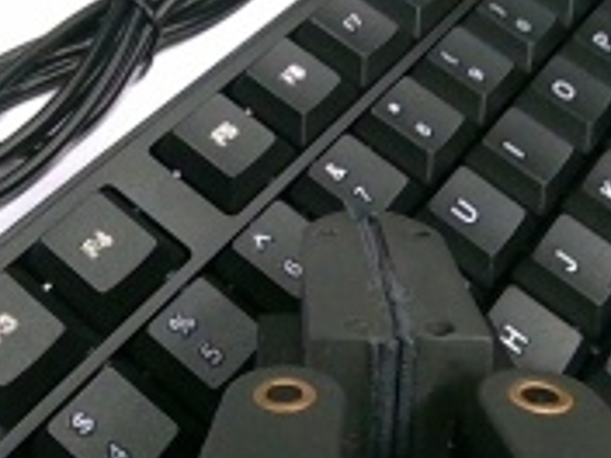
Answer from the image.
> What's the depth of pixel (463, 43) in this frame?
Approximately 15.0 centimeters
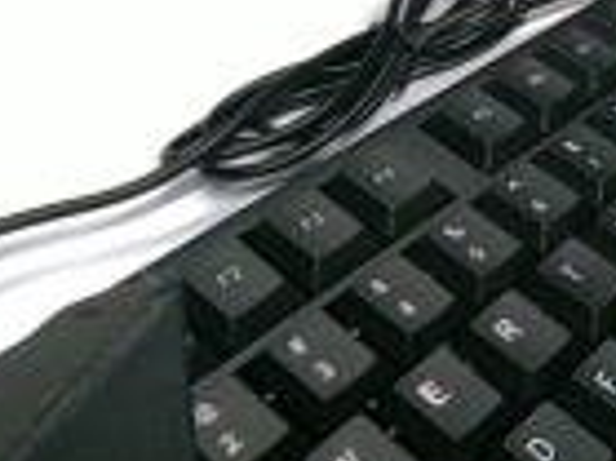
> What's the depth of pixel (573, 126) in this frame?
Approximately 20.0 centimeters
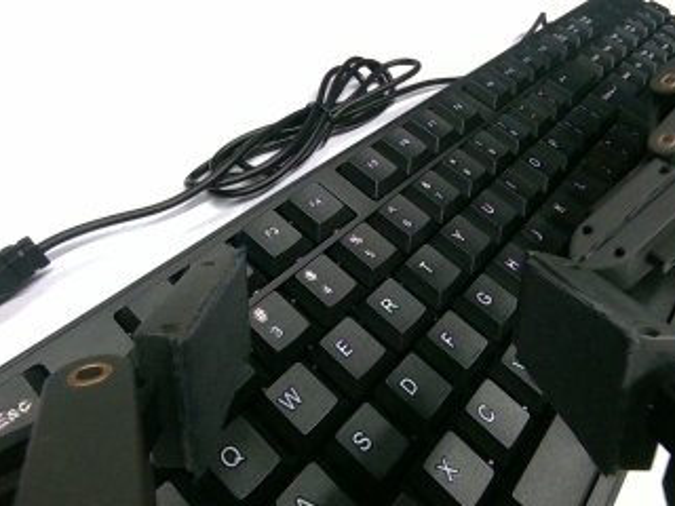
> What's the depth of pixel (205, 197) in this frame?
Approximately 17.1 centimeters
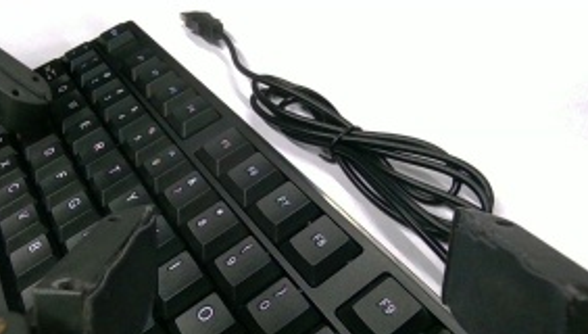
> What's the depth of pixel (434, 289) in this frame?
Approximately 14.3 centimeters
